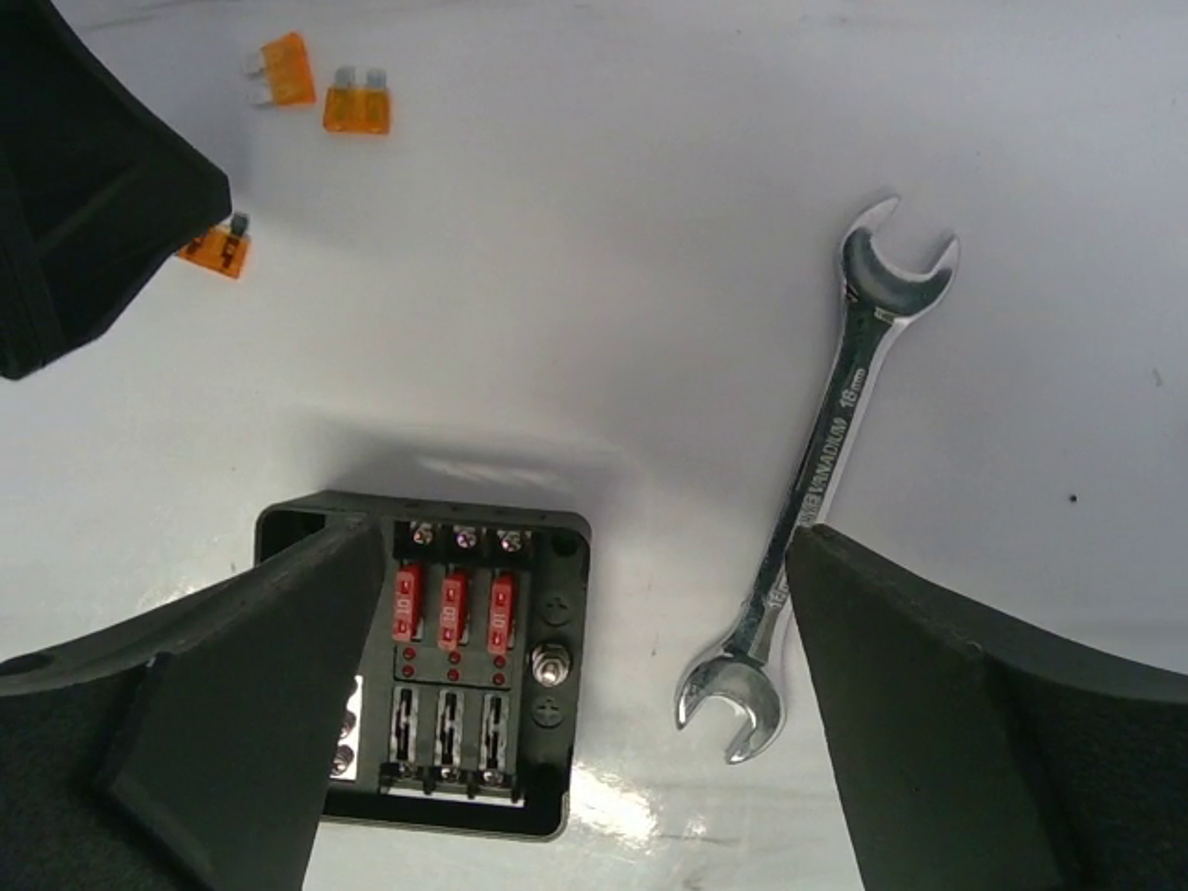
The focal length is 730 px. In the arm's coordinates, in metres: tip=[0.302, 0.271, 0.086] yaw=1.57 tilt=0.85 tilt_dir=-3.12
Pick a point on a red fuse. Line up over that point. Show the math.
Red fuse: at (505, 583)
Going straight down, the gripper lands at: (588, 504)
Offset right in the picture ≈ -0.020 m
Offset up in the picture ≈ -0.018 m
Picture right, in the arm's axes = (cos(yaw), sin(yaw)) = (cos(1.57), sin(1.57)) = (0.001, 1.000)
Picture up, in the arm's axes = (-sin(yaw), cos(yaw)) = (-1.000, 0.001)
Move = offset right · picture right + offset up · picture up = -0.020 · (0.001, 1.000) + (-0.018) · (-1.000, 0.001) = (0.018, -0.020) m
Target = tip + move = (0.302, 0.271) + (0.018, -0.020) = (0.320, 0.251) m
Distance to move = √(0.018² + (-0.020)²) = 0.027 m
Already lined up (within 0.02 m)? 0.027 ≥ 0.02, so no
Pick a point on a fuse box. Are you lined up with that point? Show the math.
Fuse box: at (459, 719)
Going straight down, the gripper lands at: (588, 504)
Offset right in the picture ≈ -0.034 m
Offset up in the picture ≈ -0.057 m
Picture right, in the arm's axes = (cos(yaw), sin(yaw)) = (cos(1.57), sin(1.57)) = (0.001, 1.000)
Picture up, in the arm's axes = (-sin(yaw), cos(yaw)) = (-1.000, 0.001)
Move = offset right · picture right + offset up · picture up = -0.034 · (0.001, 1.000) + (-0.057) · (-1.000, 0.001) = (0.057, -0.034) m
Target = tip + move = (0.302, 0.271) + (0.057, -0.034) = (0.359, 0.237) m
Distance to move = √(0.057² + (-0.034)²) = 0.066 m
Lined up (within 0.02 m)? 0.066 ≥ 0.02, so no
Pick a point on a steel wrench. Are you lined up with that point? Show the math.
Steel wrench: at (884, 297)
Going straight down, the gripper lands at: (588, 504)
Offset right in the picture ≈ 0.087 m
Offset up in the picture ≈ 0.060 m
Picture right, in the arm's axes = (cos(yaw), sin(yaw)) = (cos(1.57), sin(1.57)) = (0.001, 1.000)
Picture up, in the arm's axes = (-sin(yaw), cos(yaw)) = (-1.000, 0.001)
Move = offset right · picture right + offset up · picture up = 0.087 · (0.001, 1.000) + 0.060 · (-1.000, 0.001) = (-0.060, 0.087) m
Target = tip + move = (0.302, 0.271) + (-0.060, 0.087) = (0.242, 0.358) m
Distance to move = √((-0.060)² + 0.087²) = 0.106 m
Lined up (within 0.02 m)? 0.106 ≥ 0.02, so no
